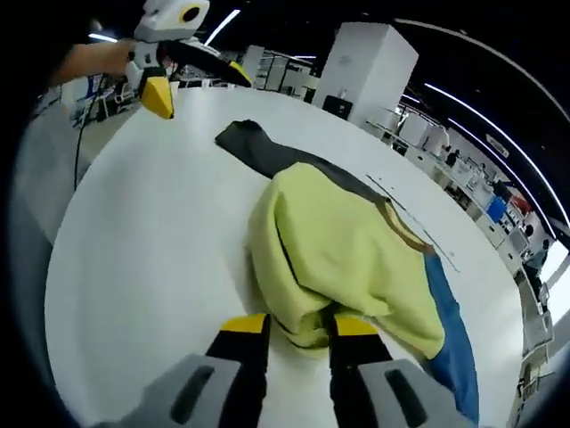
Prompt: Quick one: the surface at (315,91) or the grey sleeve @ (255,147), which is farther out from the camera?
Response: surface at (315,91)

Prompt: Find the distance between the surface at (233,324) and the camera. Give it in mm. Leave out the unit.
Response: 89

Prompt: Let me know the depth of the surface at (308,238). Give it in mm. Leave out the unit.
Response: 128

Prompt: Say how far the surface at (289,234) is from the grey sleeve @ (255,147). Give it in mm. Leave out the unit.
Response: 249

Prompt: Which one is more in the foreground, the surface at (280,84) or the surface at (289,234)?
Response: surface at (289,234)

Prompt: Estimate how far from the lens the surface at (265,217) is. Give it in mm. Leave out the unit.
Response: 133

Prompt: what depth is the surface at (151,296) at
Give it in mm. Leave out the unit.
Response: 101

Prompt: What is the Euclidean distance between the surface at (315,91) and the surface at (233,324), in mm? Leave out the unit.
Response: 3516

